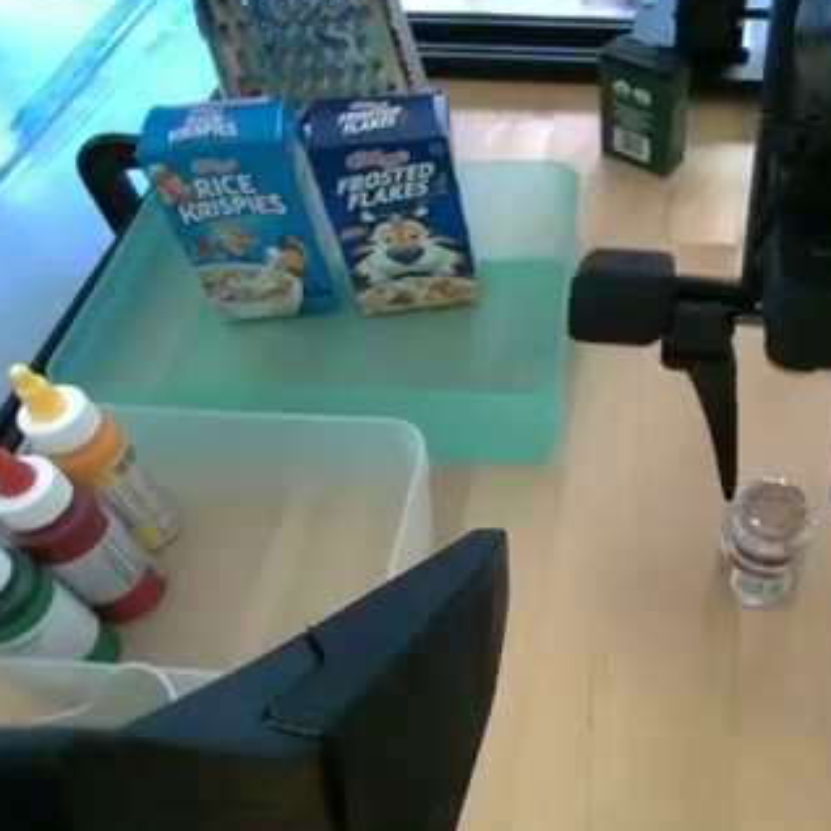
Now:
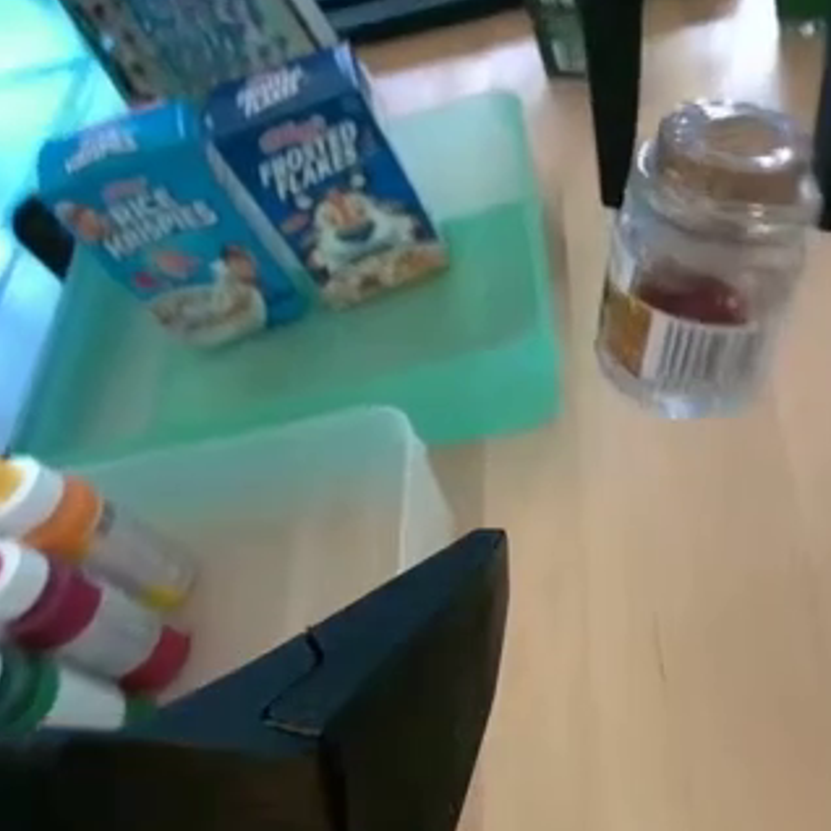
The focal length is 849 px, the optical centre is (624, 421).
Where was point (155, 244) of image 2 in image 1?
[223, 219]
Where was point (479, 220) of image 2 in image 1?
[514, 267]
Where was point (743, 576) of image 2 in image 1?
[678, 643]
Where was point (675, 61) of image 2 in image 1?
[717, 170]
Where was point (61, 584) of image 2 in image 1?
[79, 509]
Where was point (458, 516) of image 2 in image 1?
[437, 530]
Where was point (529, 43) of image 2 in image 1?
[593, 118]
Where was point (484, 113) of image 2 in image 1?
[544, 177]
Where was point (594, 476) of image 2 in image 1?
[567, 524]
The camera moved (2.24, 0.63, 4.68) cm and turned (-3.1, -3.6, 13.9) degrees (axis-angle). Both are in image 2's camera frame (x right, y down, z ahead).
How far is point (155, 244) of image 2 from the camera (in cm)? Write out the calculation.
Match in image 1: (223, 219)
Lens distortion: small
With the camera's turn undone = (223, 219) rotated by (3.1, 3.6, -13.9) degrees = (241, 272)
Disparity in x = 241 − 155 = 86 px
Pixels from centre = 241 − 624 = -383 px
Depth = (focal length × move right − pixels from centre × move ahead) / disparity = (849 × 2.24 − (-383) × 4.68) / 86 = (1901.76 − (-1792.44)) / 86 = 3694.2 / 86 = 43.0 cm
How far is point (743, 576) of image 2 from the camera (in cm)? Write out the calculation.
Match in image 1: (678, 643)
Lens distortion: small
With the camera's turn undone = (678, 643) rotated by (3.1, 3.6, -13.9) degrees = (777, 571)
Disparity in x = 777 − 743 = 34 px
Pixels from centre = 777 − 624 = 153 px
Depth = (focal length × move right − pixels from centre × move ahead) / disparity = (849 × 2.24 − 153 × 4.68) / 34 = (1901.76 − 716.04) / 34 = 1185.72 / 34 = 34.9 cm
